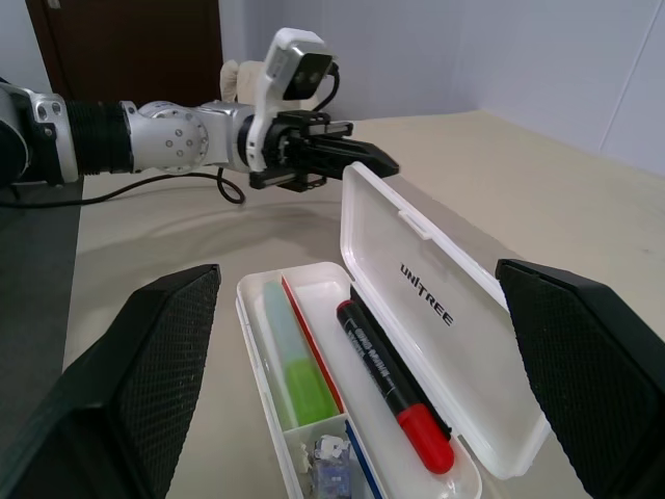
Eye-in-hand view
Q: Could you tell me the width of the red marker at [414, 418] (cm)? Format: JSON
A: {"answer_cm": 1.7}
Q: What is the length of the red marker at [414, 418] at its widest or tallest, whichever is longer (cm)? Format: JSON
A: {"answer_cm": 13.0}
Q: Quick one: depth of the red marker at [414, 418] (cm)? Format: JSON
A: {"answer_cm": 23.2}
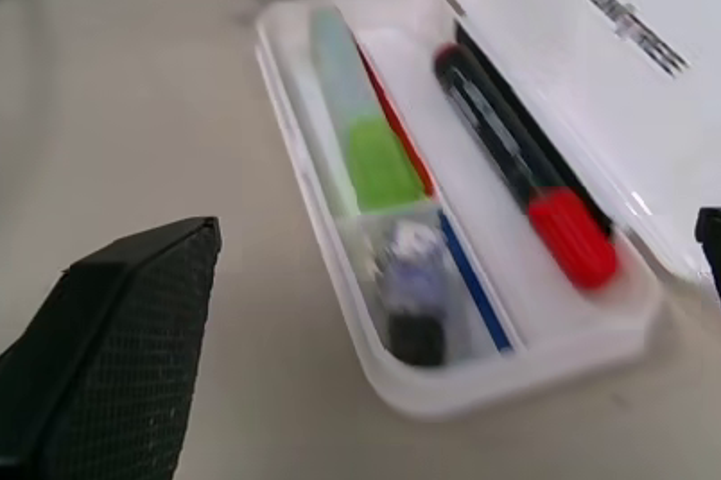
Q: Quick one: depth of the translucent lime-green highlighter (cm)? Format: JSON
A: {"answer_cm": 24.8}
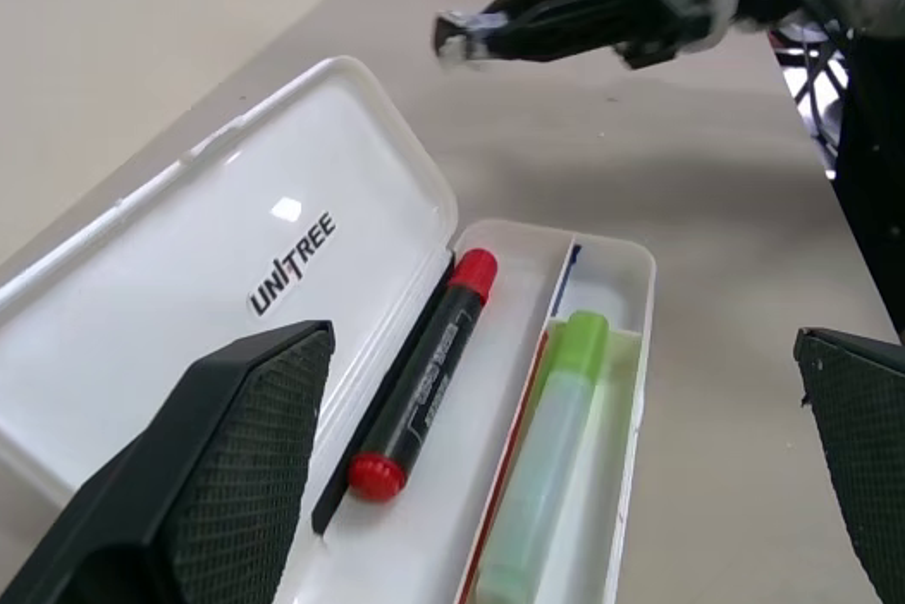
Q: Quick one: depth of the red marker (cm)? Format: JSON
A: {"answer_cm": 20.4}
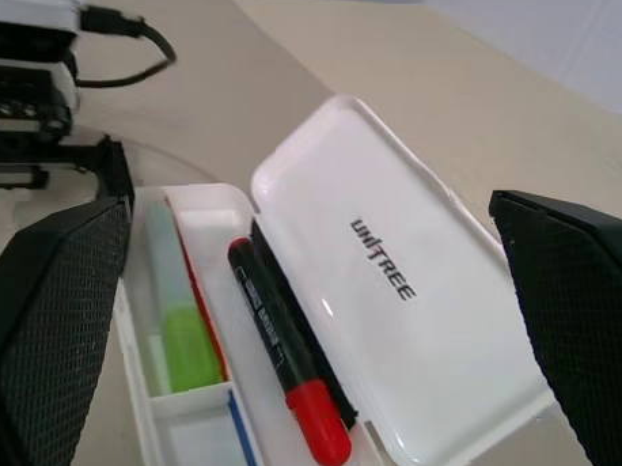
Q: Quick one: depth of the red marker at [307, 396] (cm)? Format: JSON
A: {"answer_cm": 23.7}
